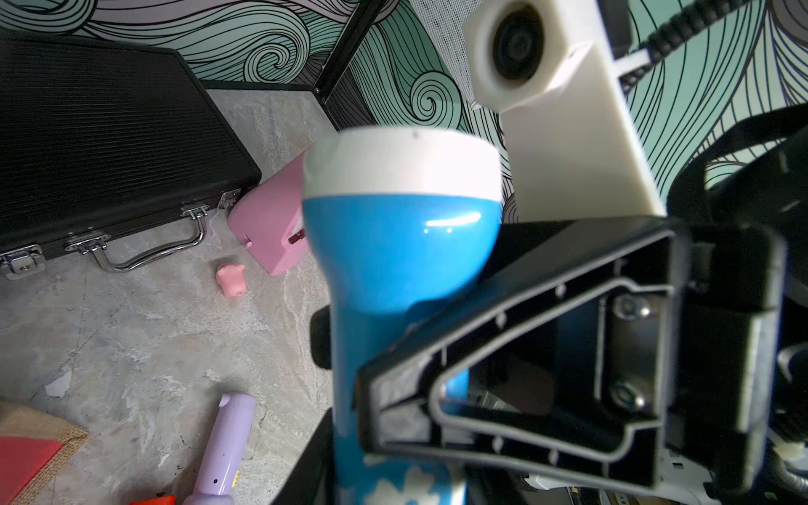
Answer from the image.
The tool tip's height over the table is 33.2 cm.
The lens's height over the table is 41.5 cm.
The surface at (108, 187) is 6.0 cm above the table.
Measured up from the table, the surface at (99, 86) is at 6.3 cm.
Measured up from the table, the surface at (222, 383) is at 0.0 cm.
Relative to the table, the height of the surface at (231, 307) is 0.0 cm.
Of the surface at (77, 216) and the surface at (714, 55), the surface at (714, 55) is higher.
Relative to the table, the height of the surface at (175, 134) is 6.3 cm.
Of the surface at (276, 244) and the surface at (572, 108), the surface at (572, 108) is higher.
